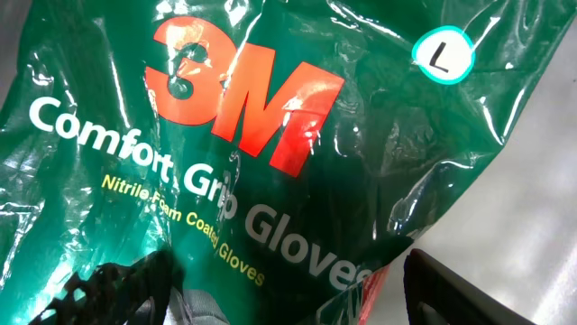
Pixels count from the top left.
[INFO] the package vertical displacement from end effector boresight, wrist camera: up 0.04 metres
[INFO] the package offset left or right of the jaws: left 0.01 metres
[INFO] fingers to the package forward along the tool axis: 0.03 metres
